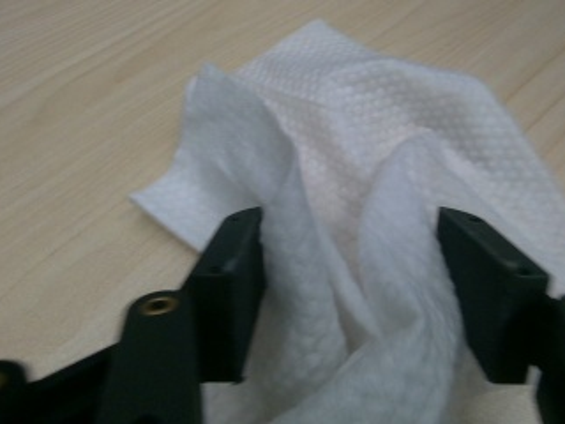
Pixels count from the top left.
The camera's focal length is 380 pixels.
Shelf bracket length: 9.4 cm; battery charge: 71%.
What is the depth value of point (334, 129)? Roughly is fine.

Roughly 112 millimetres from the viewpoint.

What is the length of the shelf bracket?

9.4 cm

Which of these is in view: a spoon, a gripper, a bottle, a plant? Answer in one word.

Gripper

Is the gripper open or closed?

Open, with white material between its jaws

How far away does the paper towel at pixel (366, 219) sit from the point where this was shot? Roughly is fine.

Maybe 91 millimetres.

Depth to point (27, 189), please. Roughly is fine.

Its depth is about 134 millimetres.

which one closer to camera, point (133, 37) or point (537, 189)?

I'd say point (537, 189).

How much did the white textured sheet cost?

The photo can't show what it cost.

